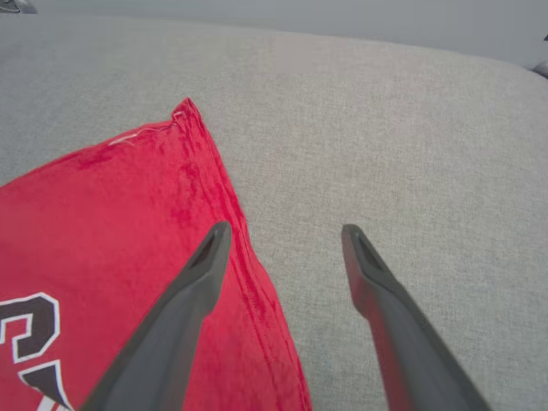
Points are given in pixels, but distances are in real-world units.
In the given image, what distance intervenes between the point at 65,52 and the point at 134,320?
34.7 cm

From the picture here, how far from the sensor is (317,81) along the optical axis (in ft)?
1.00

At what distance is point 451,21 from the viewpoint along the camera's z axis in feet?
1.59

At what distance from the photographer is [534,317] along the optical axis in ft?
0.67

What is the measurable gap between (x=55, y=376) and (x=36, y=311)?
0.157ft

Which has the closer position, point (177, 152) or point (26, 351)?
point (26, 351)

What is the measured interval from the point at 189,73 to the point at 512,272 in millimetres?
361

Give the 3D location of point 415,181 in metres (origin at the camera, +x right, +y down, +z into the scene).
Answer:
(0.126, -0.021, 0.248)

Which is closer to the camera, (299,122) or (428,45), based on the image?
(299,122)

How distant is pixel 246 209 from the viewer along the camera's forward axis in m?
0.24

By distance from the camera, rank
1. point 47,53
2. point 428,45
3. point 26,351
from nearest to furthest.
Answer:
point 26,351 → point 47,53 → point 428,45

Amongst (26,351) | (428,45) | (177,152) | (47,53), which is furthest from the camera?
(428,45)

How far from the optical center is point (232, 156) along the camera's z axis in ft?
0.85

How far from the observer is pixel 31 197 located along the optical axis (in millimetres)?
245

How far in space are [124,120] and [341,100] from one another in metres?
0.22

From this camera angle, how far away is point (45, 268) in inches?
8.32

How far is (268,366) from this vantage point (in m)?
0.19

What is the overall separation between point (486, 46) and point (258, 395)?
0.67 meters

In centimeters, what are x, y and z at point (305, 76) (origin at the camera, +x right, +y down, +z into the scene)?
(3.4, -14.4, 31.0)

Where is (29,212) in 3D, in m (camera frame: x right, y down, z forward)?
(-0.211, 0.006, 0.237)

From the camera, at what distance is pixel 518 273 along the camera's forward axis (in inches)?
8.54

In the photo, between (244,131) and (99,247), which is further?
(244,131)

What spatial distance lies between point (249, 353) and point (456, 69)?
37.4 centimetres
